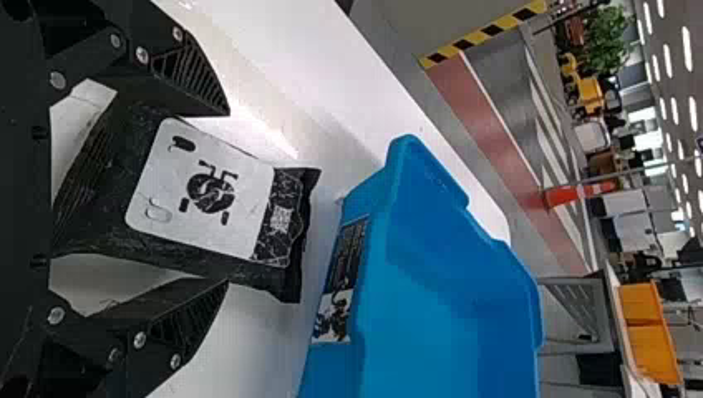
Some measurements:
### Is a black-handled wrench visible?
No.

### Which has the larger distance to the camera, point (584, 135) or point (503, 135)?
Point (584, 135).

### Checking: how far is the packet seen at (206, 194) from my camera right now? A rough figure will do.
About 18 centimeters.

